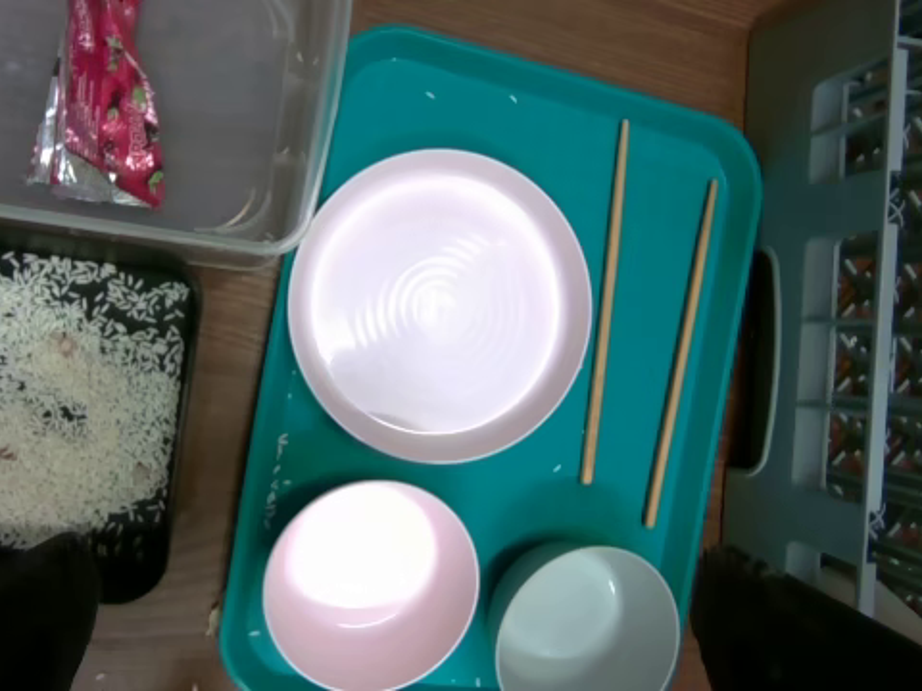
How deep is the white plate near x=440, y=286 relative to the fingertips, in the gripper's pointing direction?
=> That'd be 29.2 cm.
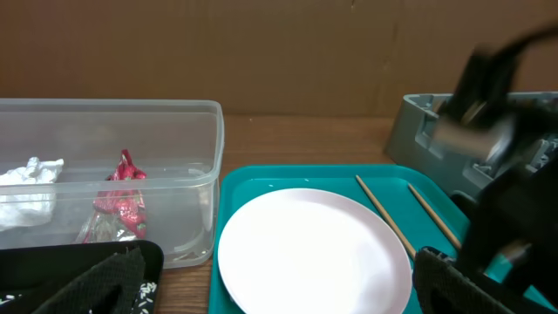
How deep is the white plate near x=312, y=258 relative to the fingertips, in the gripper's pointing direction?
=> That'd be 14.5 cm.
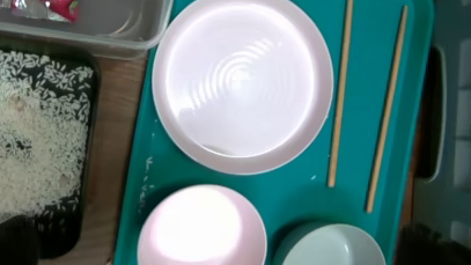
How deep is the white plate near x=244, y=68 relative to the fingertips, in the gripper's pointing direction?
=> That'd be 29.6 cm.
